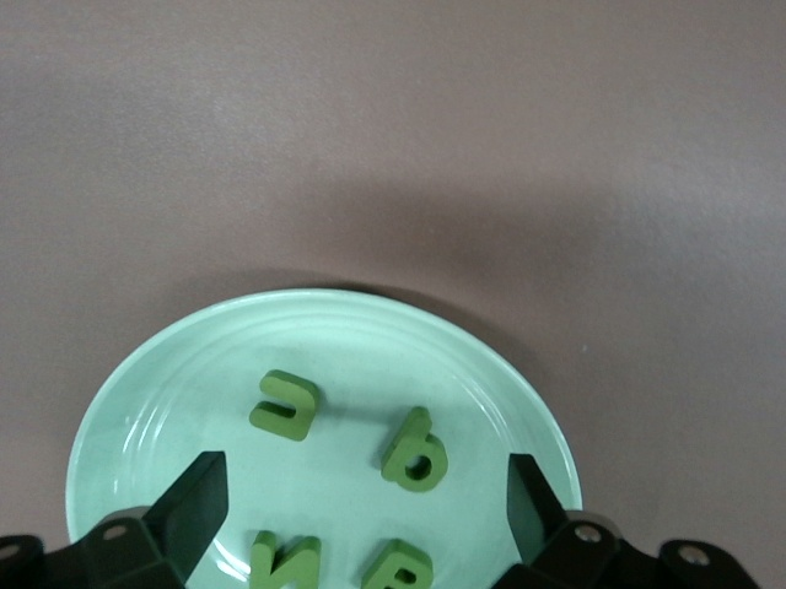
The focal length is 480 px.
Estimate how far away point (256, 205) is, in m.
0.180
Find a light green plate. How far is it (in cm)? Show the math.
Pixel: (381, 356)
Opposite edges: (76, 439), (564, 439)
Size in the image = 564 - 76 = 488 px
Real size: about 17.9 cm
Distance from the camera = focal length * real size / size in the image = 480 * 17.9 / 488 = 17.6 cm
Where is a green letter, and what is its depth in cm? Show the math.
Pixel: (285, 422)
Opposite edges: (275, 434), (295, 376)
Size in the image = sqrt((295 - 275)^2 + (434 - 376)^2) = 61 px
Real size: about 2.5 cm
Distance from the camera = focal length * real size / size in the image = 480 * 2.5 / 61 = 19.7 cm
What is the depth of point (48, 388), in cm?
19.9
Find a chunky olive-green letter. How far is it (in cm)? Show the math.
Pixel: (299, 567)
Opposite edges: (251, 560), (319, 560)
Size in the image = 319 - 251 = 68 px
Real size: about 3.0 cm
Distance from the camera = focal length * real size / size in the image = 480 * 3.0 / 68 = 21.2 cm
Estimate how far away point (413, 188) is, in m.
0.178
